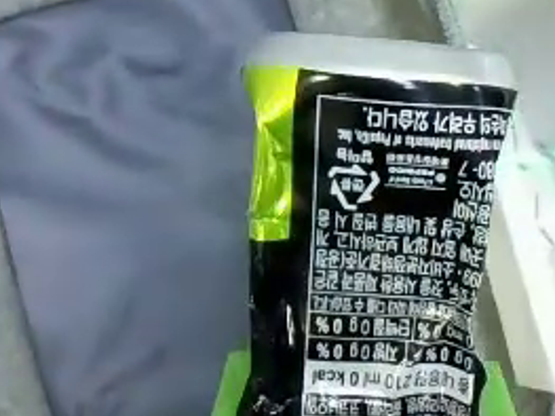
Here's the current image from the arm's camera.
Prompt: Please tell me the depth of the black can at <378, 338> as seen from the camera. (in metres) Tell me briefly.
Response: The black can at <378, 338> is at a depth of 0.132 m.

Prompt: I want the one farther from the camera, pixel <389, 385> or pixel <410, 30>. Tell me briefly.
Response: Between pixel <389, 385> and pixel <410, 30>, the greater distance from the camera belongs to pixel <410, 30>.

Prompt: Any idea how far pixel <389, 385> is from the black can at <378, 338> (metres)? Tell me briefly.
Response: Measured in 3D, the distance from pixel <389, 385> to the black can at <378, 338> is 0.009 m.

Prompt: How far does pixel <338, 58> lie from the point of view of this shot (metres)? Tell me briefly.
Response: In camera coordinates, pixel <338, 58> has a depth of 0.123 m.

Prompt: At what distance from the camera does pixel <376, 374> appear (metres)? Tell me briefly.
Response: From the viewpoint of this photo, pixel <376, 374> is 0.133 m away.

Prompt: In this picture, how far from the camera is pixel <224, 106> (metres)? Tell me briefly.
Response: From the viewpoint of this photo, pixel <224, 106> is 0.361 m away.

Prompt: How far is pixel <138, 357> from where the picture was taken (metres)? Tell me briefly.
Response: The distance from the camera to pixel <138, 357> is 0.333 m.

